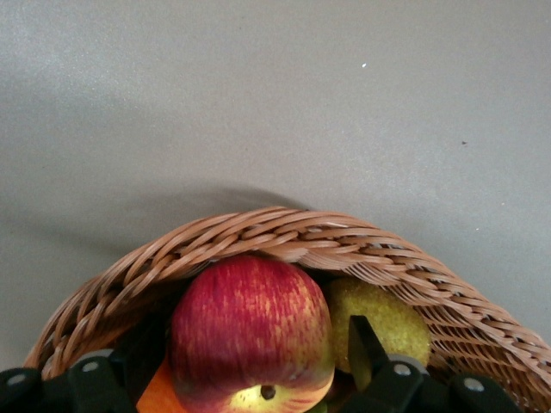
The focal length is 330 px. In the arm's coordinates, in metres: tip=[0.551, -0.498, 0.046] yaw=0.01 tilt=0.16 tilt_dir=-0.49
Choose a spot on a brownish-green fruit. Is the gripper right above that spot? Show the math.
Brownish-green fruit: at (387, 313)
Going straight down, the gripper lands at: (257, 336)
Offset right in the picture ≈ 0.066 m
Offset up in the picture ≈ 0.007 m
Picture right, in the arm's axes = (cos(yaw), sin(yaw)) = (cos(0.01), sin(0.01)) = (1.000, 0.010)
Picture up, in the arm's axes = (-sin(yaw), cos(yaw)) = (-0.010, 1.000)
Move = offset right · picture right + offset up · picture up = 0.066 · (1.000, 0.010) + 0.007 · (-0.010, 1.000) = (0.066, 0.008) m
Goal = tip + move = (0.551, -0.498) + (0.066, 0.008) = (0.617, -0.490) m
Length of the move = √(0.066² + 0.008²) = 0.066 m
Lined up (within 0.02 m)? 0.066 ≥ 0.02, so no
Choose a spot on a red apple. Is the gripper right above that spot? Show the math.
Red apple: at (250, 331)
Going straight down, the gripper lands at: (257, 336)
Offset right in the picture ≈ -0.005 m
Offset up in the picture ≈ 0.025 m
Picture right, in the arm's axes = (cos(yaw), sin(yaw)) = (cos(0.01), sin(0.01)) = (1.000, 0.010)
Picture up, in the arm's axes = (-sin(yaw), cos(yaw)) = (-0.010, 1.000)
Move = offset right · picture right + offset up · picture up = -0.005 · (1.000, 0.010) + 0.025 · (-0.010, 1.000) = (-0.005, 0.025) m
Goal = tip + move = (0.551, -0.498) + (-0.005, 0.025) = (0.546, -0.473) m
Length of the move = √((-0.005)² + 0.025²) = 0.025 m
Lined up (within 0.02 m)? 0.025 ≥ 0.02, so no
